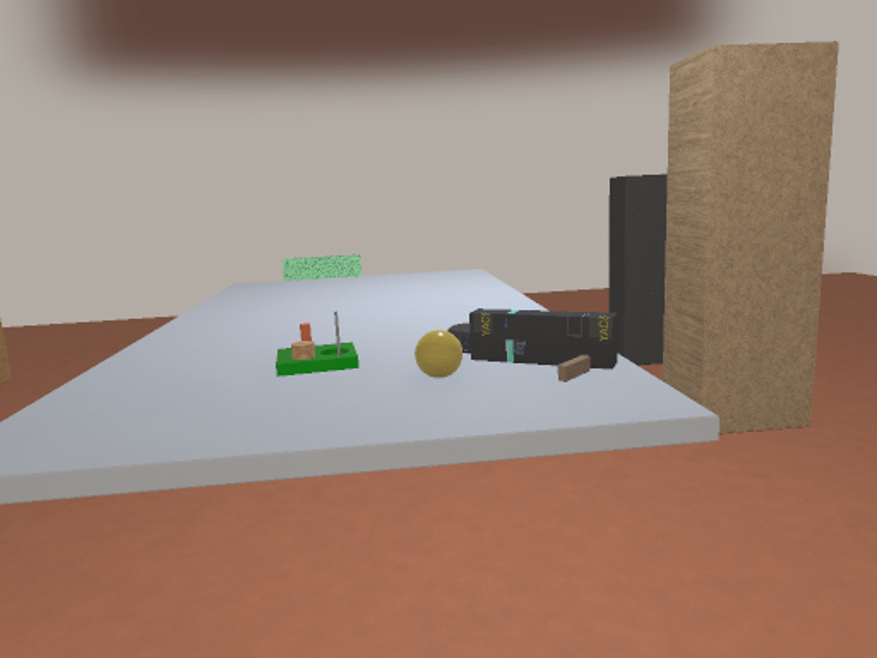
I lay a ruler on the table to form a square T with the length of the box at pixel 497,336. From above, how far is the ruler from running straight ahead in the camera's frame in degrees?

25

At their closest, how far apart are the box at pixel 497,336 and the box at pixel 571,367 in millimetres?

12

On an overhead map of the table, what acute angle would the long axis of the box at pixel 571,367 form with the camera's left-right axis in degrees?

48

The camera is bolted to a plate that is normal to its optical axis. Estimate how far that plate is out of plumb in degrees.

12

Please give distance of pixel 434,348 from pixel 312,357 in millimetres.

213

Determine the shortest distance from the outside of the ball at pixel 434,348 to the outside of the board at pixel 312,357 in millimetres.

108

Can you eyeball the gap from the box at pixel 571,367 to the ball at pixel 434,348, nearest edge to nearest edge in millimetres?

130

